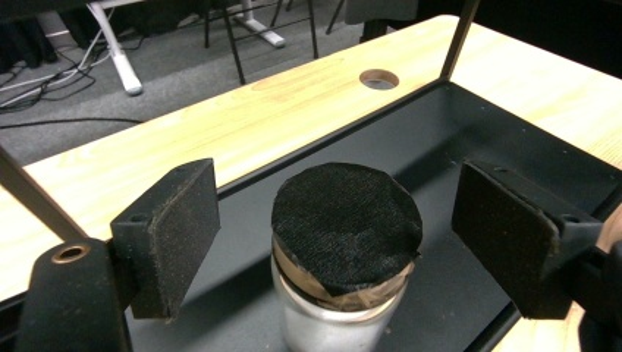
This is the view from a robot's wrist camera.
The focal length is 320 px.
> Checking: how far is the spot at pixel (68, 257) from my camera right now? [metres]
I'd estimate 0.06 m.
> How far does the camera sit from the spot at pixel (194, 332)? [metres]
Maybe 0.19 m.
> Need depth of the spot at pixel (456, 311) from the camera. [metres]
0.20 m or so.
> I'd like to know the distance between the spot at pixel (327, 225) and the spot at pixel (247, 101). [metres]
Around 0.29 m, point to point.
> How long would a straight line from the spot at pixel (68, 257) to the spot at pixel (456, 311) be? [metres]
Roughly 0.20 m in a straight line.
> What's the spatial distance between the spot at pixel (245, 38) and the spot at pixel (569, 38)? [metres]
Approximately 1.45 m.
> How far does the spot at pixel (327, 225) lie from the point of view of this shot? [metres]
About 0.11 m.
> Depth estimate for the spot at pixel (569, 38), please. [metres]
I'd estimate 0.83 m.
